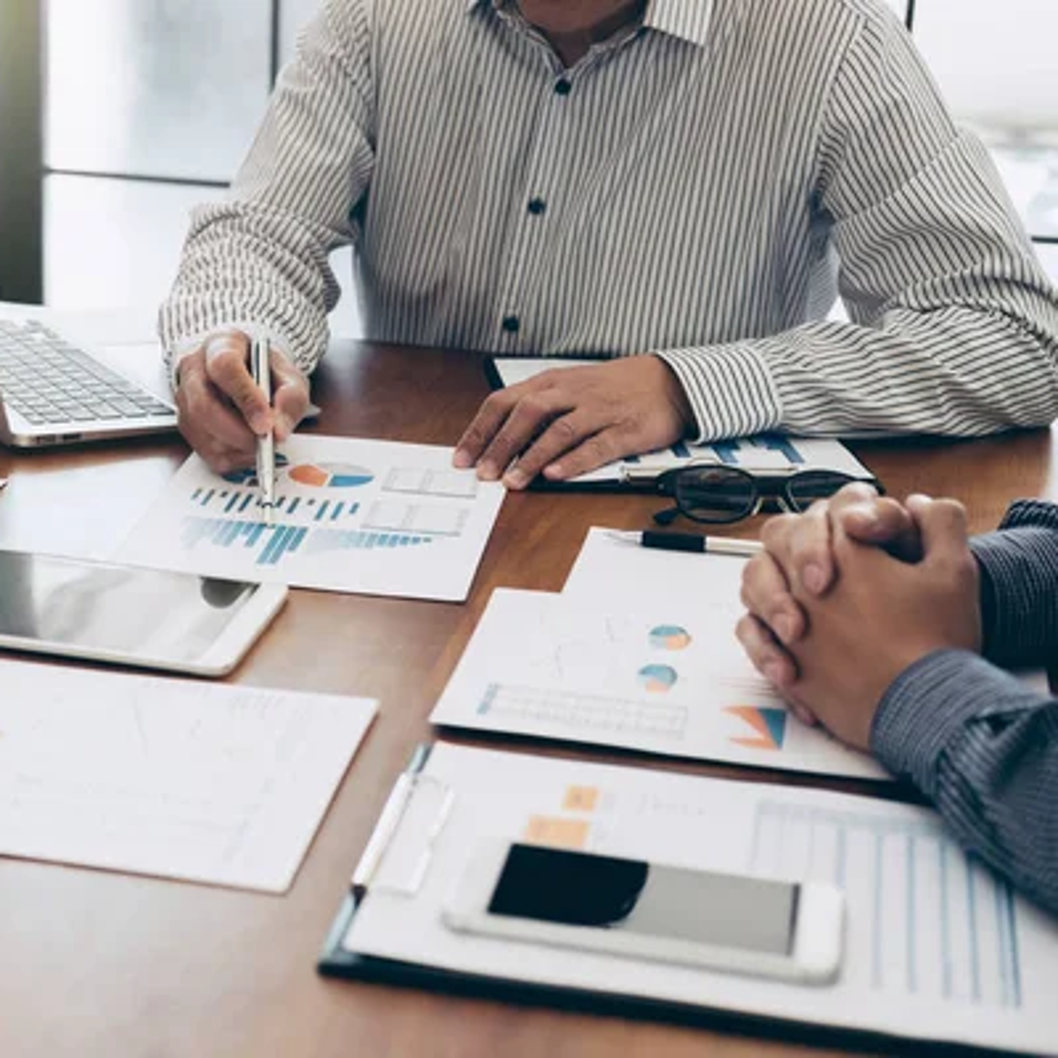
Depth check: which is nearer the camera, the document with pie chart at 633,686 or the clipboard at 649,474?
=> the document with pie chart
Depth check: which is nearer the camera, the eyeglasses at 739,493 or the document with bar chart at 33,763?
=> the document with bar chart
